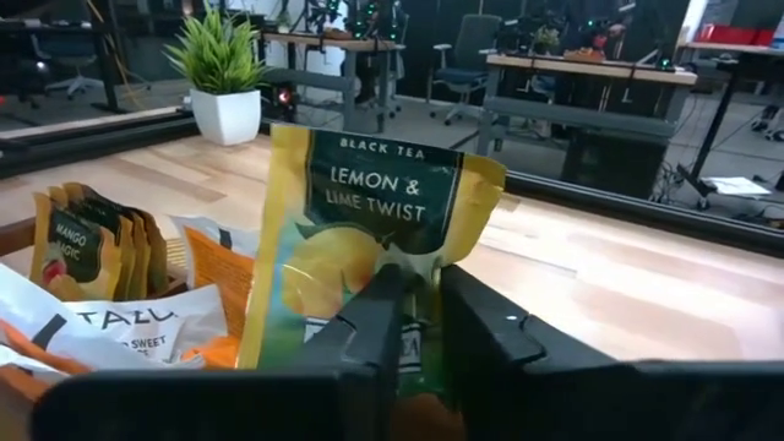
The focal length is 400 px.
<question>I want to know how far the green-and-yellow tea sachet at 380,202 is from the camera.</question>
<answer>Roughly 0.105 m.</answer>
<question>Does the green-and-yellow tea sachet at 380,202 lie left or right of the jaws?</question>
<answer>Confirmed: left.</answer>
